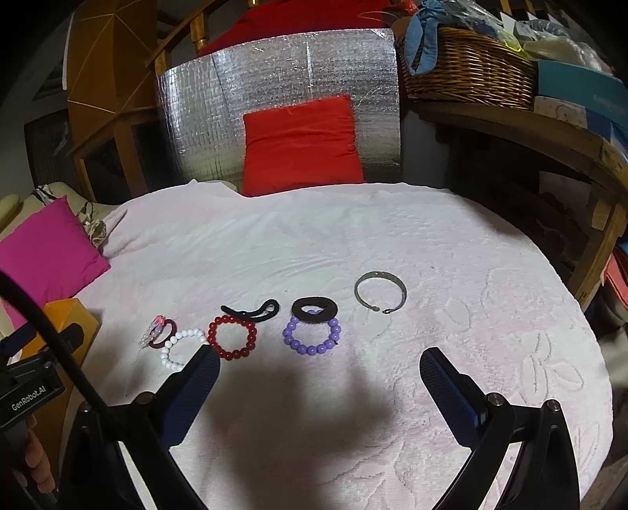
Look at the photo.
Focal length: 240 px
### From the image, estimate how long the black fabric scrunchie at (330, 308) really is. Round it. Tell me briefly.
I'd guess 5 cm.

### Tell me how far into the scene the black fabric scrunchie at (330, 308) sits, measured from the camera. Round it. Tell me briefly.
It's about 27 cm away.

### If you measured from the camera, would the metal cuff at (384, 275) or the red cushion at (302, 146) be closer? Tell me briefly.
It looks like the metal cuff is nearer.

